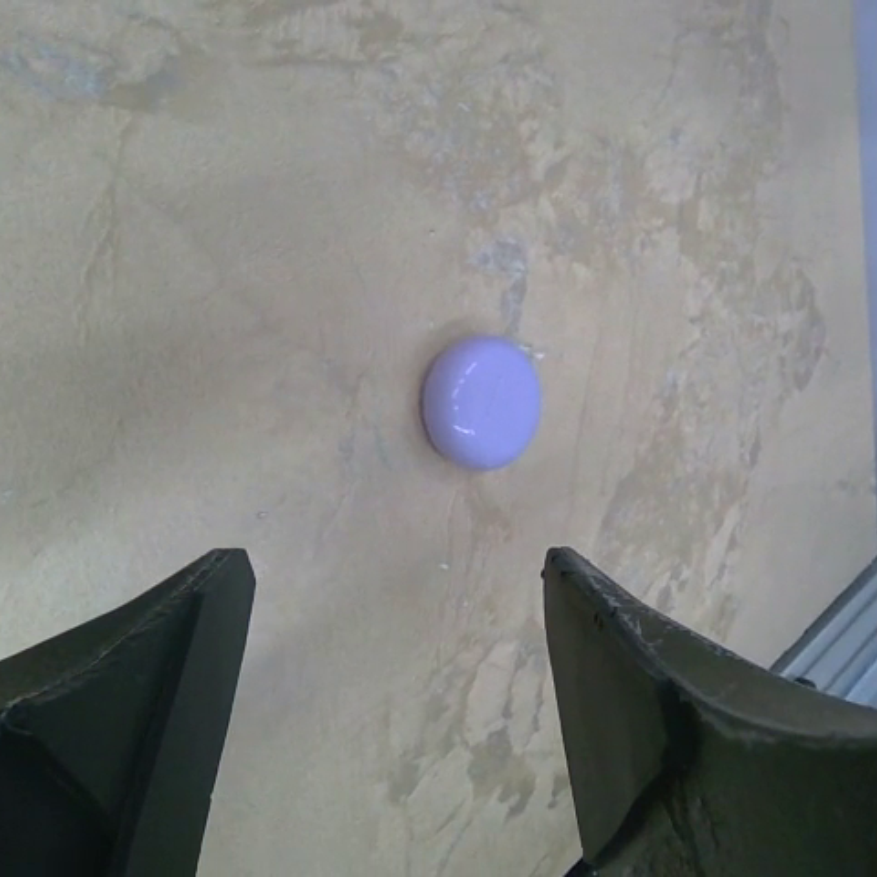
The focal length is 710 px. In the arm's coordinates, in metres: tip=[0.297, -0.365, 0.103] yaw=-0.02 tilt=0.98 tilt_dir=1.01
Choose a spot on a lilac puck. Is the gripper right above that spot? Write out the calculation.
Lilac puck: at (481, 393)
Spot straight below the gripper: (228, 517)
Error right in the image ≈ 0.084 m
Error up in the image ≈ 0.039 m
Image right, in the arm's axes = (cos(yaw), sin(yaw)) = (cos(-0.02), sin(-0.02)) = (1.000, -0.020)
Image up, in the arm's axes = (-sin(yaw), cos(yaw)) = (0.020, 1.000)
Move = error right · image right + error up · image up = 0.084 · (1.000, -0.020) + 0.039 · (0.020, 1.000) = (0.085, 0.037) m
Target = tip + move = (0.297, -0.365) + (0.085, 0.037) = (0.382, -0.328) m
Distance to move = √(0.085² + 0.037²) = 0.093 m
Lined up (within 0.02 m)? 0.093 ≥ 0.02, so no
